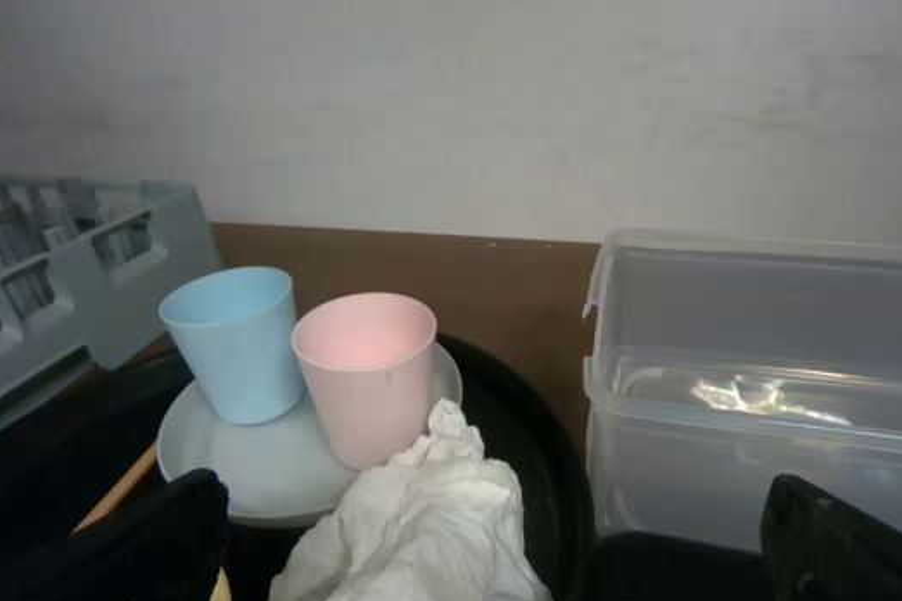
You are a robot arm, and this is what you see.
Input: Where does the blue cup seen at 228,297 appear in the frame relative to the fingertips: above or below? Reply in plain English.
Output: The blue cup seen at 228,297 appears above the fingertips in the frame.
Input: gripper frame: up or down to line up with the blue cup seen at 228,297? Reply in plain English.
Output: In the gripper's frame, pointing straight at the blue cup seen at 228,297 requires the gripper to move down.
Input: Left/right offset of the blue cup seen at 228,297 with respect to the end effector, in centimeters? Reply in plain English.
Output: Measured left/right from the fingertips, the blue cup seen at 228,297 sits 17.4 centimeters left.
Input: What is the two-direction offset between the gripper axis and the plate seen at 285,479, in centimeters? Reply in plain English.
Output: In the gripper frame, pointing the fingers straight at the plate seen at 285,479 calls for a shift of 12.1 centimeters left and 16.2 centimeters down.
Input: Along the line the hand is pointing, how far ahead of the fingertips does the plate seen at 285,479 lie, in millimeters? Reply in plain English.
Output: The forward offset of the plate seen at 285,479 from the gripper's fingertips along the approach axis is 180 millimeters.
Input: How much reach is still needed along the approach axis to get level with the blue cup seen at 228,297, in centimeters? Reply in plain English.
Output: In the pointing direction, the distance still to close between the jaws and the blue cup seen at 228,297 is 26.0 centimeters.
